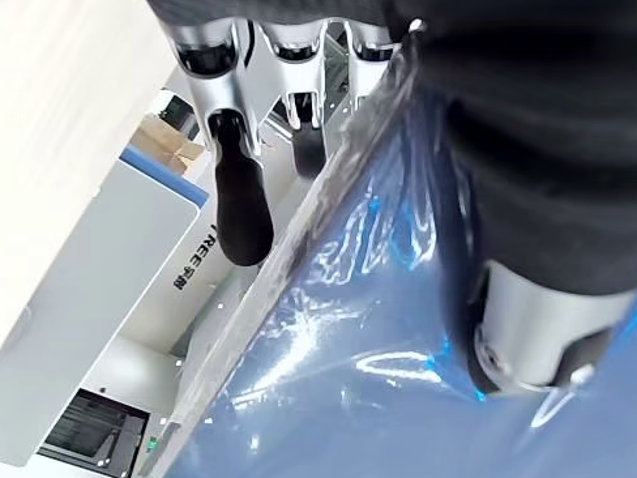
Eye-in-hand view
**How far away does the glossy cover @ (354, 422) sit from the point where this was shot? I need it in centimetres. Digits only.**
11

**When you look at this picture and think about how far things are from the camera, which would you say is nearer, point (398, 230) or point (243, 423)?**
point (398, 230)

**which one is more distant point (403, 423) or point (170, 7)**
point (403, 423)

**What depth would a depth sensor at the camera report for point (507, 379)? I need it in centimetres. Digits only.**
8

